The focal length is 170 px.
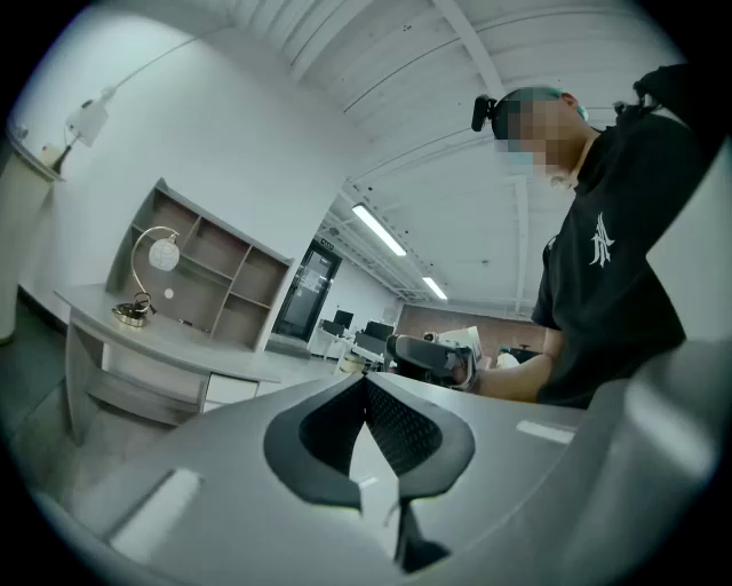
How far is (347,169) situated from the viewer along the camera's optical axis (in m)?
1.359

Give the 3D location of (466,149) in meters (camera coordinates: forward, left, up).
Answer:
(1.241, -0.959, 1.351)

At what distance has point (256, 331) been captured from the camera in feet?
3.177

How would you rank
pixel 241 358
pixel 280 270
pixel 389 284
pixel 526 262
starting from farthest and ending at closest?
pixel 389 284 → pixel 526 262 → pixel 280 270 → pixel 241 358

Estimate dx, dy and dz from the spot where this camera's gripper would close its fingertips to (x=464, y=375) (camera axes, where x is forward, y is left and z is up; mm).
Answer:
(105, -135, -70)

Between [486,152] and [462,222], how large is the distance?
1.099m

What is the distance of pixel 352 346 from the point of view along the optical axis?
3052 mm

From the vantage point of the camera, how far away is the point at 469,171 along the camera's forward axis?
4.764ft

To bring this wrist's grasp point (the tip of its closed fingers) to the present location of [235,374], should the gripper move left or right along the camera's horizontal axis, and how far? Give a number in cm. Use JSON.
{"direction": "left", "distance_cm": 52.9}

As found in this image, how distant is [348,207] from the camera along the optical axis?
2.819m

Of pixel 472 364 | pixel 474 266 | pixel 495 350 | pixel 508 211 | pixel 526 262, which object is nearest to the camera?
pixel 472 364

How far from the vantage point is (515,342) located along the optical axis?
3418mm

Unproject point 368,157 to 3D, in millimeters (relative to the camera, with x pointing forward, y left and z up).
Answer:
(1758, -38, 1582)

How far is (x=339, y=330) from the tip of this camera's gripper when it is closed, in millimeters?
3658

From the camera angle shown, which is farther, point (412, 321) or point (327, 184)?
point (412, 321)

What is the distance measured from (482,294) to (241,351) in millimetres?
4868

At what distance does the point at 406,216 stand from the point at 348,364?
2.848 meters

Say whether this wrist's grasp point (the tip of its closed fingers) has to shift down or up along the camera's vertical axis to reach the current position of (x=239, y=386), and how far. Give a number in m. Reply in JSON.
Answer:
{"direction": "down", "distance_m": 0.344}

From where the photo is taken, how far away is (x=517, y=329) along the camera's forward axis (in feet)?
11.504

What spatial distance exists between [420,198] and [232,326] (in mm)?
2450

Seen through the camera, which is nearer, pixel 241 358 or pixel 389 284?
pixel 241 358

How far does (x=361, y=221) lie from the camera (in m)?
3.021

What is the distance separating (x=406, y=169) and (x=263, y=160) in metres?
1.555

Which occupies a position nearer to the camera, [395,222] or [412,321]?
[395,222]

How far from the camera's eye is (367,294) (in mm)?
5126

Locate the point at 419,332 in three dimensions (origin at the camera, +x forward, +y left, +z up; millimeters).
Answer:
(5192, -1672, -1317)

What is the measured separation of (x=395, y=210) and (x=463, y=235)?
1147 millimetres
